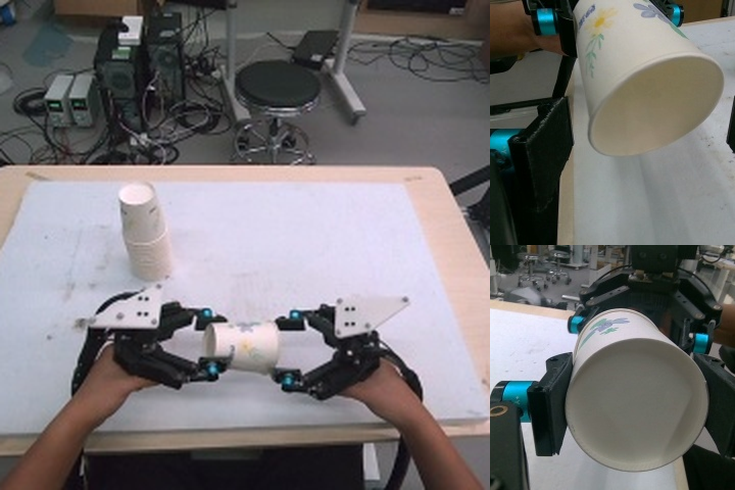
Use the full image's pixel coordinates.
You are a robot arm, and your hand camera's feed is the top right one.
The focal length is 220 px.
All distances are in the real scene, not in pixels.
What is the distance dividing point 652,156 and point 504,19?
9.69 inches

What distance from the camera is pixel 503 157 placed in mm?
79

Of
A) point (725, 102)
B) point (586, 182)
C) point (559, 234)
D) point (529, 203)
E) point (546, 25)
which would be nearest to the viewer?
point (529, 203)

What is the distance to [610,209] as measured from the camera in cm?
19.0

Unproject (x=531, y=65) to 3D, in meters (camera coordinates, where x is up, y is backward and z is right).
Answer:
(0.520, -2.104, -0.736)

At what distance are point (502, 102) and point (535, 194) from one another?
1737mm

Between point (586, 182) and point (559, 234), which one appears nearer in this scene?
point (559, 234)

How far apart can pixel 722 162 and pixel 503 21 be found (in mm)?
304

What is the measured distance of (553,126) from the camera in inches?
3.65

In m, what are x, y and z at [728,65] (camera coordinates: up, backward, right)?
(0.095, -0.353, 0.194)

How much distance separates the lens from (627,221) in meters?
0.18

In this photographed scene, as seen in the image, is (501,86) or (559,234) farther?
(501,86)

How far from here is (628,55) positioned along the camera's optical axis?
82 mm

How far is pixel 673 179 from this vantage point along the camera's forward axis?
20.2 cm

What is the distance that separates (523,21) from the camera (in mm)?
279

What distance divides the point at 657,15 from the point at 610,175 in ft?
0.51

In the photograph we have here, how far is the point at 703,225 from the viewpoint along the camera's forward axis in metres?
0.17
